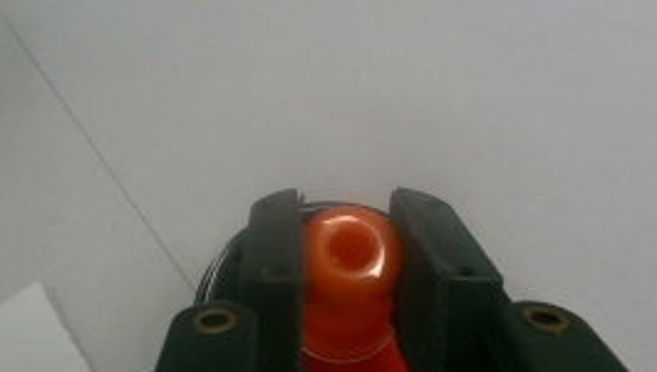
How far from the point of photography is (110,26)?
0.212 metres

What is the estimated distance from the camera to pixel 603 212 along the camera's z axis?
16.8 centimetres

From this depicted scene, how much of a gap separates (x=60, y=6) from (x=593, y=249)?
0.217 m

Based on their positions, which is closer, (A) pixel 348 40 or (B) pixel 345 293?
(B) pixel 345 293

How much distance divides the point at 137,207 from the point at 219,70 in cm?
6.5

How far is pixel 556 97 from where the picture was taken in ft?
0.648

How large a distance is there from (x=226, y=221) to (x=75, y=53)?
9.9cm

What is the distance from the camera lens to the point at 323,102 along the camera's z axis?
0.191m

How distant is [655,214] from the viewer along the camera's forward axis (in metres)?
0.168

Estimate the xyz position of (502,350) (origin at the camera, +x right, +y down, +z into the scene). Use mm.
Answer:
(22, 21, 69)

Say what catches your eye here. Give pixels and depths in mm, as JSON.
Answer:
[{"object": "stamp", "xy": [345, 264], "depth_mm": 93}]

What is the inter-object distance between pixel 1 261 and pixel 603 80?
0.211 meters

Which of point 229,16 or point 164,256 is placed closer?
point 164,256

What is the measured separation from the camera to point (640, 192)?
0.173m

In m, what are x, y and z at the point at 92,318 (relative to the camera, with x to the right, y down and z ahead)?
(-0.063, 0.035, 0.139)

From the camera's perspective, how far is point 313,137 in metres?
0.181

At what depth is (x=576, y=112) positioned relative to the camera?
0.193m

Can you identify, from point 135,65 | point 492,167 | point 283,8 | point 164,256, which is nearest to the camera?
point 164,256
